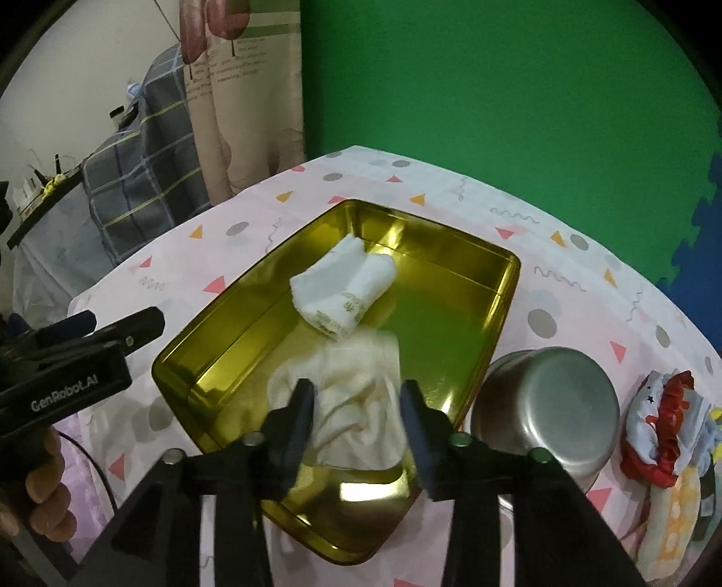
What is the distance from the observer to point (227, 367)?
7.77 inches

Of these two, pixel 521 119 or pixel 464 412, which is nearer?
pixel 464 412

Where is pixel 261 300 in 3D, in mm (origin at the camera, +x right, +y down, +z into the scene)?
(-79, -8, 220)

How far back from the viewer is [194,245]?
1.029 ft

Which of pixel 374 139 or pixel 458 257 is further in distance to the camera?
pixel 374 139

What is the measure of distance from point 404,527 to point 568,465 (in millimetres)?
99

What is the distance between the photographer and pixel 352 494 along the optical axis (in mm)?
133

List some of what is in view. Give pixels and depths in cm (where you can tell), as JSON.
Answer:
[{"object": "gold tin tray", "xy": [451, 253], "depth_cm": 23.1}, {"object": "upturned steel bowl", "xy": [548, 407], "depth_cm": 12.1}, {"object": "folded white cloth", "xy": [345, 287], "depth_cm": 20.9}, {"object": "crumpled cream cloth", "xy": [357, 402]}]

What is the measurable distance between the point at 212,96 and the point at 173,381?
47.7 cm

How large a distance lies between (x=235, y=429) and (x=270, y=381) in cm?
4.3

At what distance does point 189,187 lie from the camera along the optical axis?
0.62 meters

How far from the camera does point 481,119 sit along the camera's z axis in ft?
1.02

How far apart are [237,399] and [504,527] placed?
0.20 metres

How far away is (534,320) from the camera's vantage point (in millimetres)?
207

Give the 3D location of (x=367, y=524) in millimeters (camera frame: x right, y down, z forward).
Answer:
(6, 118, 121)

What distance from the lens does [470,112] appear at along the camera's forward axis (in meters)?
0.31

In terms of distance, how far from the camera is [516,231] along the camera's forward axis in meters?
0.29

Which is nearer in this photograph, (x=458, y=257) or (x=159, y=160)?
(x=458, y=257)
